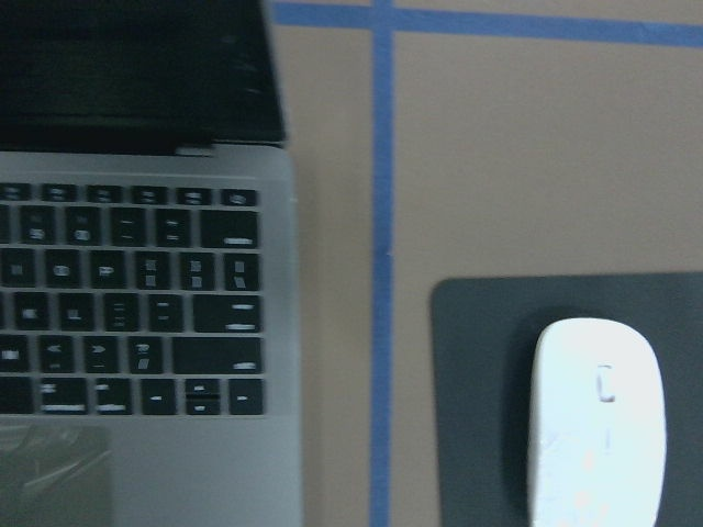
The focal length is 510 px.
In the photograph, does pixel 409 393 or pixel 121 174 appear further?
pixel 409 393

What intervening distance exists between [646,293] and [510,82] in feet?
0.389

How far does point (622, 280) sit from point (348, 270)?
13.0 centimetres

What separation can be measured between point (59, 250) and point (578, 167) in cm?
23.5

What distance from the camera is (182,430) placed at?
226 mm

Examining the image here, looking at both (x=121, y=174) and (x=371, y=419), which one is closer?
(x=121, y=174)

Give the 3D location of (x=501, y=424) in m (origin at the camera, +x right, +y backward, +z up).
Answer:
(0.072, -0.243, -0.076)

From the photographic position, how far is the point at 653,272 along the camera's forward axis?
9.53 inches

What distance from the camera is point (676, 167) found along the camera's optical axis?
0.784 ft

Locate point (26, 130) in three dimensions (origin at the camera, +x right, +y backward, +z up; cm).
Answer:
(-13.7, -21.4, 5.7)

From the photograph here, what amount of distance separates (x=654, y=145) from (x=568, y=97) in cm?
4.7

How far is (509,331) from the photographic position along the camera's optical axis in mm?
240

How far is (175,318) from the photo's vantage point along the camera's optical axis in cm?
22.3

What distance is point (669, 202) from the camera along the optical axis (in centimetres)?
24.0

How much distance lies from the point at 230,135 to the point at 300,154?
32mm

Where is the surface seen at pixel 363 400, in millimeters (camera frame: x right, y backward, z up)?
(5, -240, -63)

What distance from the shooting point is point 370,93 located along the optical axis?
0.230m

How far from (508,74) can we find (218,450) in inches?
8.44

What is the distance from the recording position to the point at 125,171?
218 millimetres

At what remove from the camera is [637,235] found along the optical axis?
0.241 m
